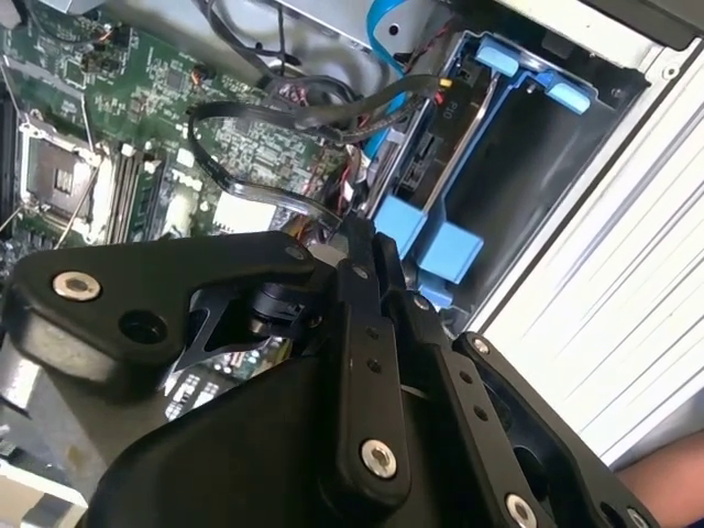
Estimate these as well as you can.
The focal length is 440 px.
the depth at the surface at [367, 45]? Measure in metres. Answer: approximately 0.222 m
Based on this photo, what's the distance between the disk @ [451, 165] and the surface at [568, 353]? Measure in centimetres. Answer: approximately 28.8 cm
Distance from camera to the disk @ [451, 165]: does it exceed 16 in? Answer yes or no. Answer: no
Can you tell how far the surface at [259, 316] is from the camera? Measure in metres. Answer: approximately 0.110 m
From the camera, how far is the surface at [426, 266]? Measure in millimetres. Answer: approximately 213 mm
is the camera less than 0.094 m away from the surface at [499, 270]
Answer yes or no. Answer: no
